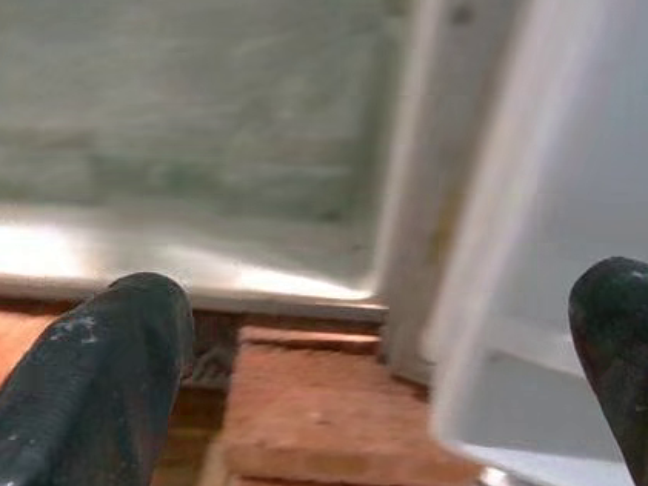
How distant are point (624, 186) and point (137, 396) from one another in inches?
8.81

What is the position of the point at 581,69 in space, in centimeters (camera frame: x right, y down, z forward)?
(8.8, -5.9, 21.4)

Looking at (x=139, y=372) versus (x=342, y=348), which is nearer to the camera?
(x=139, y=372)

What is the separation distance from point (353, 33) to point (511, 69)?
8.16 inches

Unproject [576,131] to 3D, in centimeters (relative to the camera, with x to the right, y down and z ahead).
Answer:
(9.3, -4.1, 23.1)

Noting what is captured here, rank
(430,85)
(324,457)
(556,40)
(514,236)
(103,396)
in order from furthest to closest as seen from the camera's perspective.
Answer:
(324,457), (430,85), (514,236), (556,40), (103,396)

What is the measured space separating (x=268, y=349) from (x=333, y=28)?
261 millimetres

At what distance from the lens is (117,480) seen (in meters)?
0.071

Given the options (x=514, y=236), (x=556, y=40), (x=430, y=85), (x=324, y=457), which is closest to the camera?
(x=556, y=40)

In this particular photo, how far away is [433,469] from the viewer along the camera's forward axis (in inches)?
18.92

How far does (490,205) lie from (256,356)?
30.3 cm

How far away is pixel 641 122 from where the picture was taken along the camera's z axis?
0.741ft

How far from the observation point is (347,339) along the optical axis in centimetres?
53.3

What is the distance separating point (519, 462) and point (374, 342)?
0.189 meters

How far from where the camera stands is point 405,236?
41.8 centimetres

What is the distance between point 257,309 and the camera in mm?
528

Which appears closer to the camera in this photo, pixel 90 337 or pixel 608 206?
pixel 90 337

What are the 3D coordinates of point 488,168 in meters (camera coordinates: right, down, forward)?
(0.073, -0.033, 0.279)

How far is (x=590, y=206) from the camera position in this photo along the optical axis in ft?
0.830

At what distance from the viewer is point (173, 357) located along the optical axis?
0.091 metres

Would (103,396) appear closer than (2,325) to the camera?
Yes

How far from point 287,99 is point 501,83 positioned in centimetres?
23.9

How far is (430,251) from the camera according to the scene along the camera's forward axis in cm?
38.9
